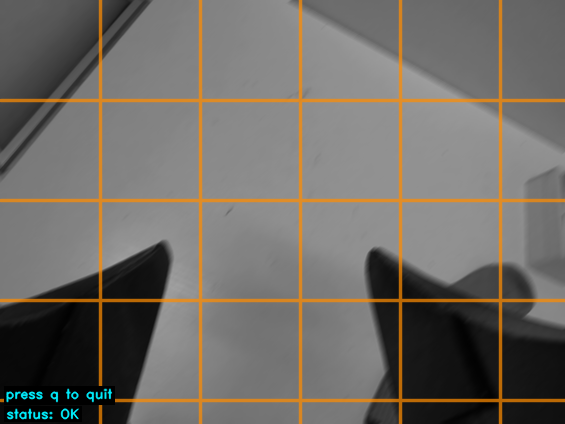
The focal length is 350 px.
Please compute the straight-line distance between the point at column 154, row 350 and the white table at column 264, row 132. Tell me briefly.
Straight line: 11.3 inches.
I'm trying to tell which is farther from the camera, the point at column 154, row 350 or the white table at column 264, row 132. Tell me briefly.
The more distant is the white table at column 264, row 132.
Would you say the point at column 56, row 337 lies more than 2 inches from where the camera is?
Yes.
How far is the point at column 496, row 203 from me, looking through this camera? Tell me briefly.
About 21.2 inches.
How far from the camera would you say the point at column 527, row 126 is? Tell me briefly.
About 24.4 inches from the camera.
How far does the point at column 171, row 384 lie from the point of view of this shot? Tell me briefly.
12.9 inches or so.
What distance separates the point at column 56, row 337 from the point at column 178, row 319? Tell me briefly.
~11.4 inches
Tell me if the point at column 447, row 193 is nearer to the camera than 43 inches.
Yes.
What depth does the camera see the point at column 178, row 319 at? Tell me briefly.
It's about 13.7 inches away.
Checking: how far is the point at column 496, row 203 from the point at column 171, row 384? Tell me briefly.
Estimated: 20.6 inches.
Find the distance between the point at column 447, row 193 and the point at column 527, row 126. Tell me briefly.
Roughly 10.1 inches in a straight line.
